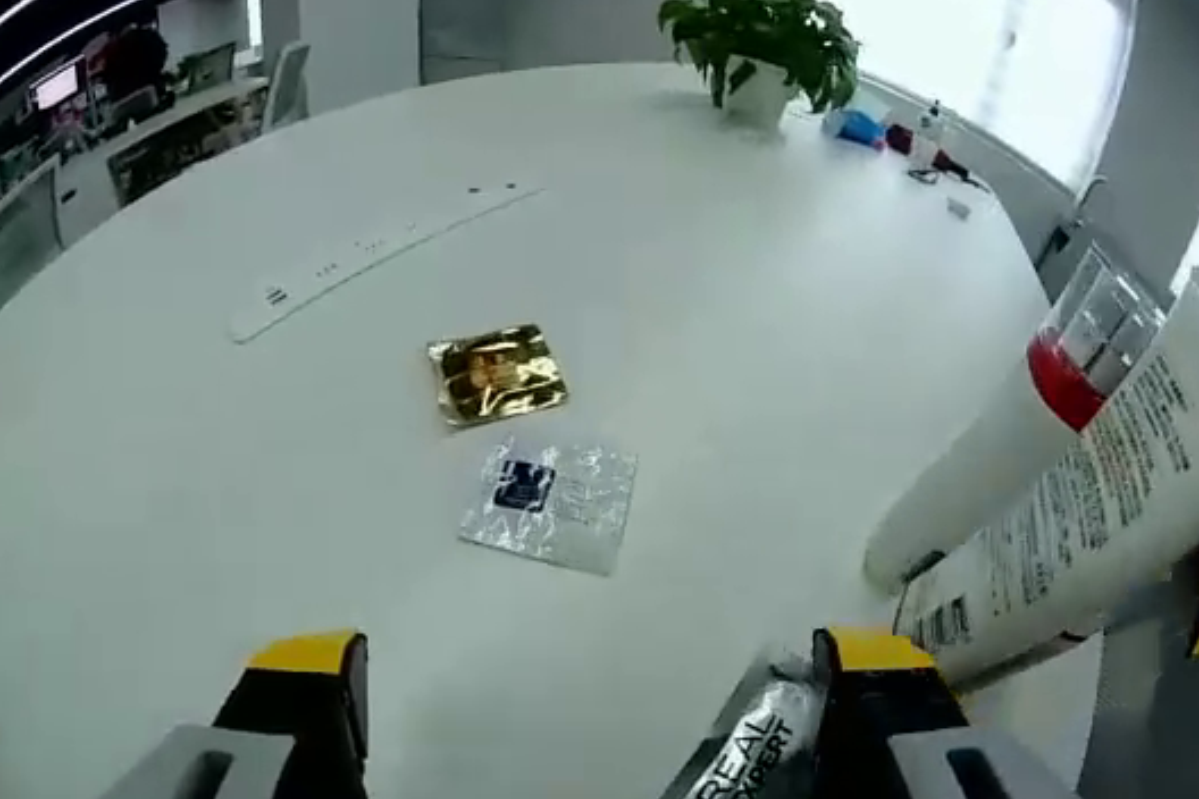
Operator: Which of the potted plant or the long white strip would a right-to-left scan of the image pass over second?
Robot: The long white strip.
Operator: Of the right or left border of the picture, which does the long white strip sit nearer to?
Robot: Left.
Operator: If the image is cropped to the columns between its right edge and the gold sachet @ x=493, y=373's center, is the pump bottle @ x=1004, y=452's center inside the crop?
Robot: Yes.
Operator: To slide the gold sachet @ x=493, y=373 until it touches the potted plant, which way, right or left, must the gold sachet @ x=493, y=373 be pushed as seen in the image?
Robot: Right.
Operator: Printing this photo line by line beginning at the top, would the potted plant start printing earlier than the gold sachet @ x=493, y=373?
Robot: Yes.
Operator: Suppose someone insists the pump bottle @ x=1004, y=452 is not farther from the camera than the long white strip. Are they wrong or right?
Robot: Right.
